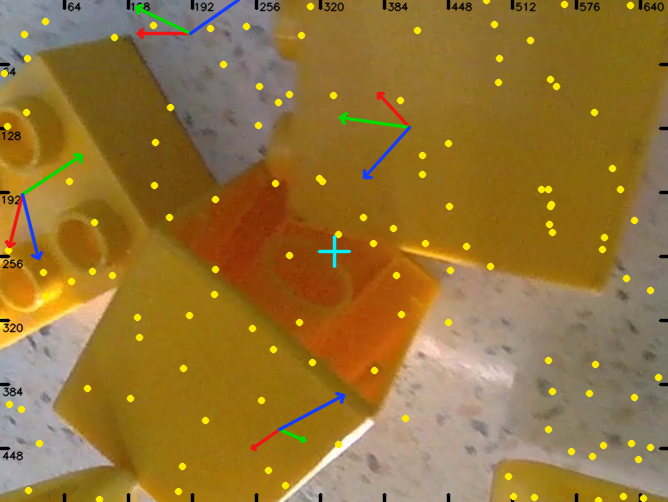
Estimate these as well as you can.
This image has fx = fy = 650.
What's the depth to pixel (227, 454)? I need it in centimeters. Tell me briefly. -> Looks like 8.3 centimetres.
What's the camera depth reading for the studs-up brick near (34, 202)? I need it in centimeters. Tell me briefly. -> Depth: 9.1 centimetres.
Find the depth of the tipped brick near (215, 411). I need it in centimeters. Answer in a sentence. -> It's 8.1 centimetres away.
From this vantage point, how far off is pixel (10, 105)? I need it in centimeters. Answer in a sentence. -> The depth is 8.2 centimetres.
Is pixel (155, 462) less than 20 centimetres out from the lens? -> Yes
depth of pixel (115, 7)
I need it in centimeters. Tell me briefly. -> Depth: 9.6 centimetres.
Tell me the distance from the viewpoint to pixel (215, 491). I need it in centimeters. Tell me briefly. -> About 8.5 centimetres from the camera.
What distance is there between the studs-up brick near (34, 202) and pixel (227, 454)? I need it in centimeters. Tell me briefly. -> Somewhere around 4.5 centimetres.
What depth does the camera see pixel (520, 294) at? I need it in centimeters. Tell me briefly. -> 9.2 centimetres, roughly.
